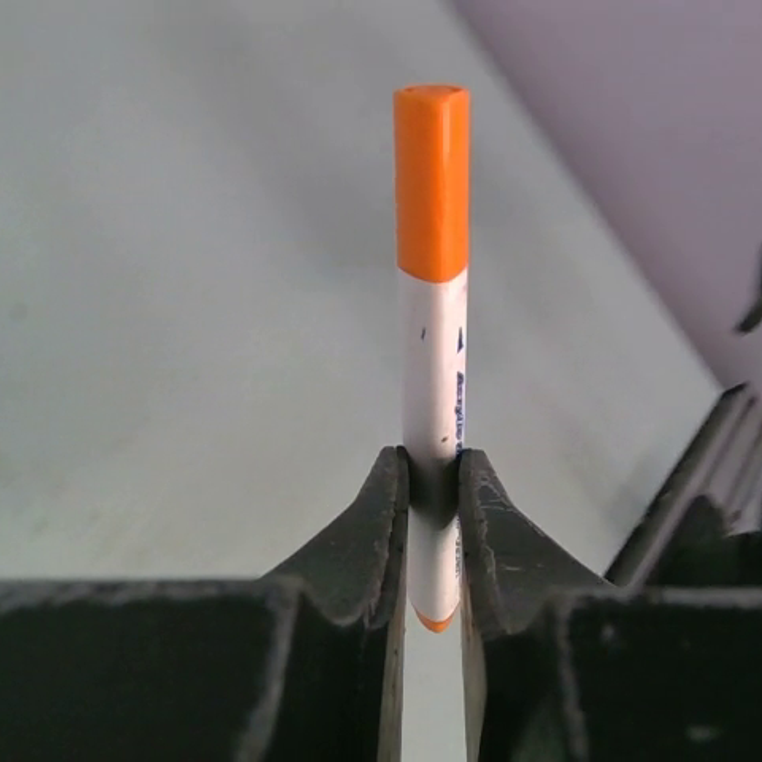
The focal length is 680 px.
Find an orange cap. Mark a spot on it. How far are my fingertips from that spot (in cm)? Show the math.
Where the fingertips would meet: pixel (436, 464), depth ≈ 14.9 cm
Orange cap: pixel (431, 107), depth ≈ 10.3 cm
Ahead = object depth − fingertip depth = 10.3 − 14.9 = -4.6 cm
Right of the fingertips ≈ 0.0 cm
Down from the fingertips ≈ -5.9 cm
Distance = √(ahead² + right² + down²) = √((-4.6)² + 0.0² + (-5.9)²) = 7.5 cm
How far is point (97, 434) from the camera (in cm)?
31.6
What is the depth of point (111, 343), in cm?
33.9
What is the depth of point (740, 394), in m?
0.745
